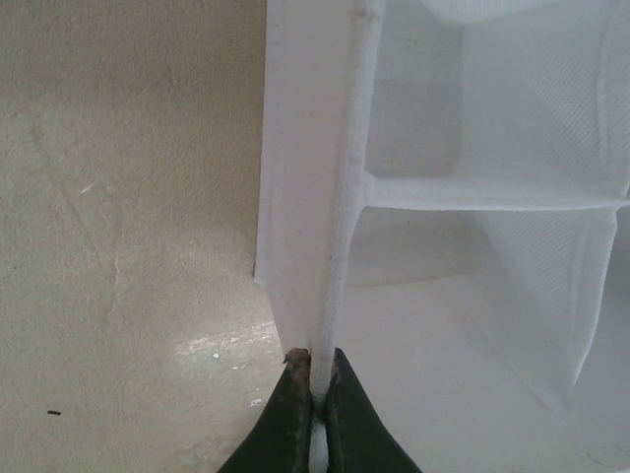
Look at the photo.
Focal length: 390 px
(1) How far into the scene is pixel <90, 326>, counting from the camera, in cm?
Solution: 15.7 centimetres
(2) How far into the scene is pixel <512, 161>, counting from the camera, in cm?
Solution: 18.8 centimetres
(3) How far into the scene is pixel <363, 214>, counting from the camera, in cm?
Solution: 17.5 centimetres
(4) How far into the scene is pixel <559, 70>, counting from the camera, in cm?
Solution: 18.0 centimetres
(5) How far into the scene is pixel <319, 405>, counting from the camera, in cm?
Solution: 7.1 centimetres
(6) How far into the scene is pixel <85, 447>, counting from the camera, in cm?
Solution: 17.3 centimetres
